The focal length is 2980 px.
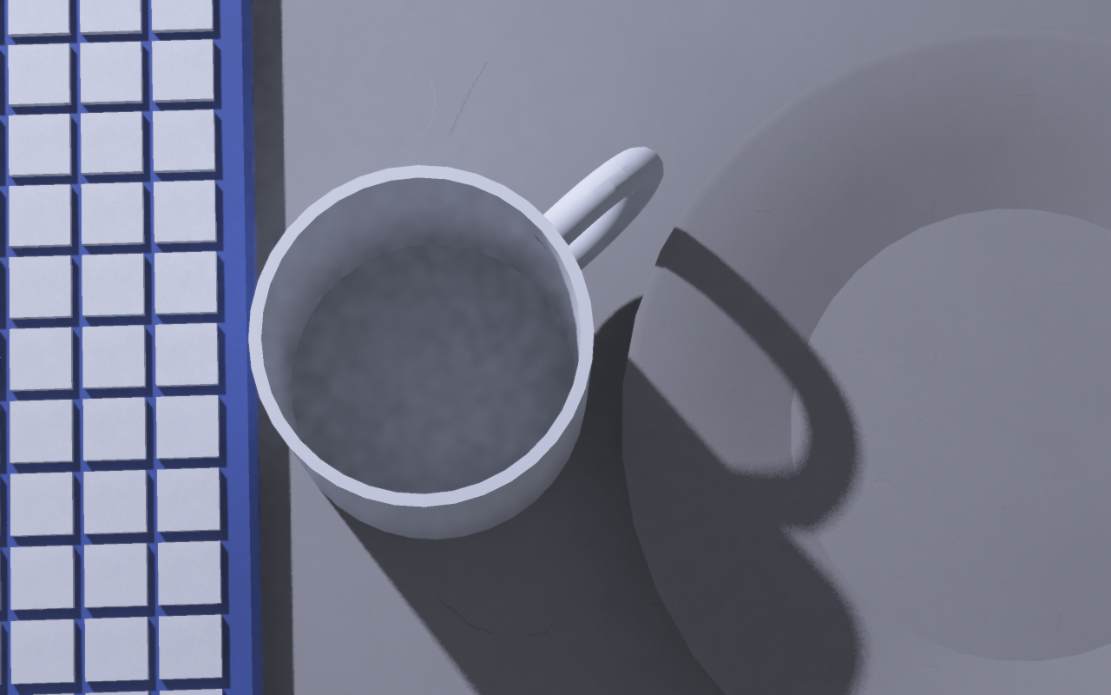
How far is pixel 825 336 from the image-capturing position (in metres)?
0.79

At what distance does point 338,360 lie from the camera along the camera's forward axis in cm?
79.1

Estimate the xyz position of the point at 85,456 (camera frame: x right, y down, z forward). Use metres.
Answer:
(-0.122, 0.028, 0.774)

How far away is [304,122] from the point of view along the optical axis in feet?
2.64

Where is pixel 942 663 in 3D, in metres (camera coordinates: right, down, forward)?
(0.101, 0.082, 0.779)

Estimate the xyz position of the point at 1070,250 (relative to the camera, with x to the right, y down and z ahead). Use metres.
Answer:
(0.138, -0.026, 0.797)

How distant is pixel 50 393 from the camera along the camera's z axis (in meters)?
0.78

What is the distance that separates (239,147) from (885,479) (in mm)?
192

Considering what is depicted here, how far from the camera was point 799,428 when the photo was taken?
78.9cm

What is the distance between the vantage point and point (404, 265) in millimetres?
795

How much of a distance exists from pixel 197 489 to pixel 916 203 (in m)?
0.20

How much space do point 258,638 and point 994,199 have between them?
0.23 m

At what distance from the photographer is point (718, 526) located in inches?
30.56

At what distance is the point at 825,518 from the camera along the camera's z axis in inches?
30.94

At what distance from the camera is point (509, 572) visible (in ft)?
2.58

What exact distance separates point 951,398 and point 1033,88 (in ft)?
0.28

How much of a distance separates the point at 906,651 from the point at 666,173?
14.3 centimetres

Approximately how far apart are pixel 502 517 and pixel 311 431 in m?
0.06
